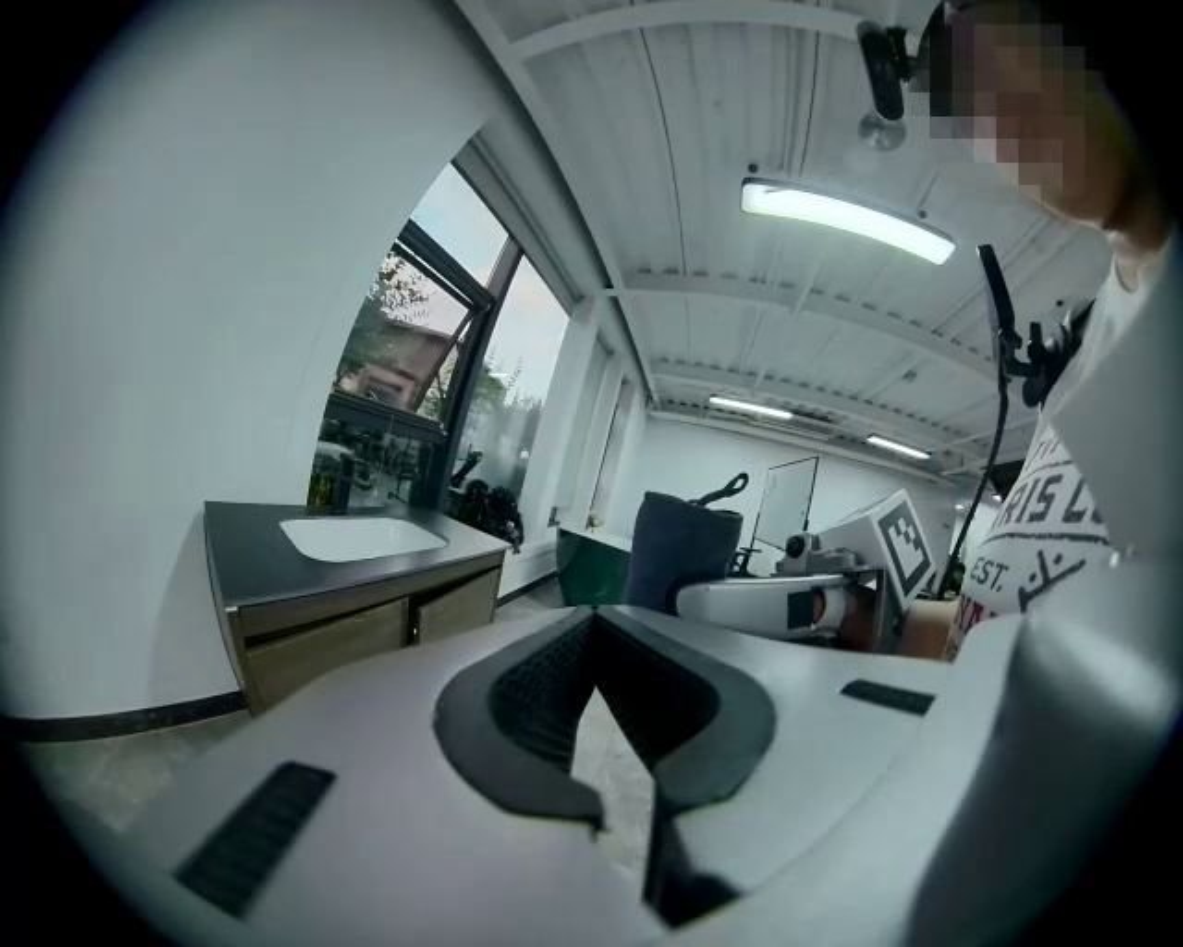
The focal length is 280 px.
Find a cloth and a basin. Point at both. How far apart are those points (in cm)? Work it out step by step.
Cloth: at (684, 544), depth: about 14.2 cm
Basin: at (359, 537), depth: about 63.8 cm
Difference across the image: about 71.5 cm
Depth difference = 63.8 - 14.2 = 49.6 cm
Total distance = sqrt(difference across the image^2 + depth difference^2) = sqrt(71.5^2 + 49.6^2) = 87.0 cm
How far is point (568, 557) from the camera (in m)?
2.090
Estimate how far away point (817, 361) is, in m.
2.602
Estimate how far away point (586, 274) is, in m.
2.081
